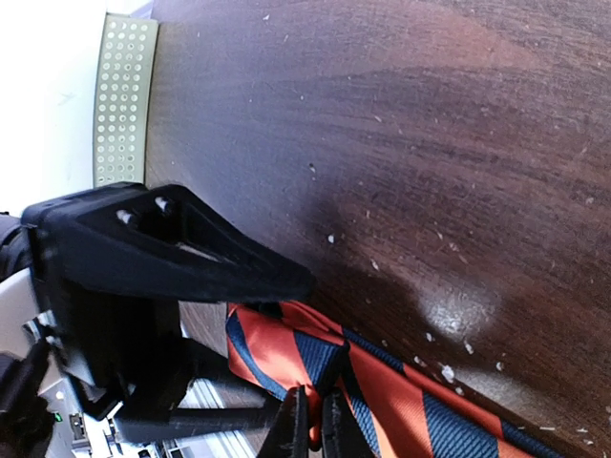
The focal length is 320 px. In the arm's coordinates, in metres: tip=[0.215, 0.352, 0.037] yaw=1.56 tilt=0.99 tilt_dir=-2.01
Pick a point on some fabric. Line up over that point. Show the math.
Fabric: at (287, 345)
Spot straight below the gripper: (370, 376)
Error right in the image: about -0.011 m
Error up in the image: about 0.016 m
Image right, in the arm's axes = (cos(yaw), sin(yaw)) = (cos(1.56), sin(1.56)) = (0.011, 1.000)
Image up, in the arm's axes = (-sin(yaw), cos(yaw)) = (-1.000, 0.011)
Move = error right * image right + error up * image up = -0.011 * (0.011, 1.000) + 0.016 * (-1.000, 0.011) = (-0.016, -0.011) m
Target = tip + move = (0.215, 0.352) + (-0.016, -0.011) = (0.199, 0.341) m
Length of the move = sqrt((-0.016)^2 + (-0.011)^2) = 0.019 m
Already lined up (within 0.02 m)? 0.019 < 0.02, so yes
